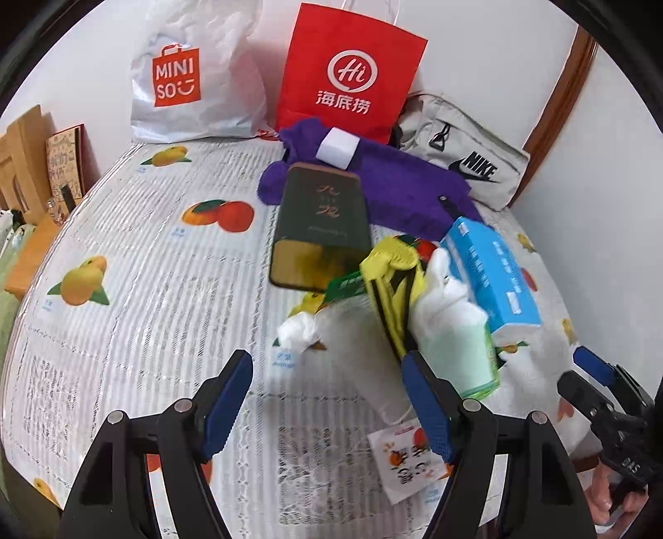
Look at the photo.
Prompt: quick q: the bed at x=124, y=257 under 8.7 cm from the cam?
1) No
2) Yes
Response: 1

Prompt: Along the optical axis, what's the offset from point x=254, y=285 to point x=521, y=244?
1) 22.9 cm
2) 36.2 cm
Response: 1

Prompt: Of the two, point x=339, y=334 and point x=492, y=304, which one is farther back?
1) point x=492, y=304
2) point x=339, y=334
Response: 1

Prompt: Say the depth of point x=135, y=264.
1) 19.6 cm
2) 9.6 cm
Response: 1

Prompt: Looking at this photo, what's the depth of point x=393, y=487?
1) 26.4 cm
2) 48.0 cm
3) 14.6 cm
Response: 3

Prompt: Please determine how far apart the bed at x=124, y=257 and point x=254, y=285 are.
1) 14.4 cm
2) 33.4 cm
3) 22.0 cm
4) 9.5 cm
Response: 1

